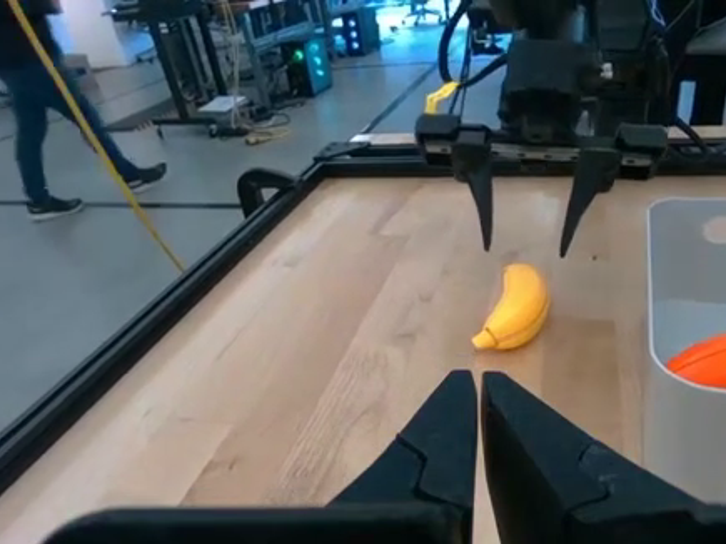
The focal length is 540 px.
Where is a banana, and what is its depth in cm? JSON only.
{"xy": [518, 316], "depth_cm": 36.7}
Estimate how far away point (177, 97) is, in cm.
376.9
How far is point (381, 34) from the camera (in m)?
5.37
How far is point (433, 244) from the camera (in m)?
0.51
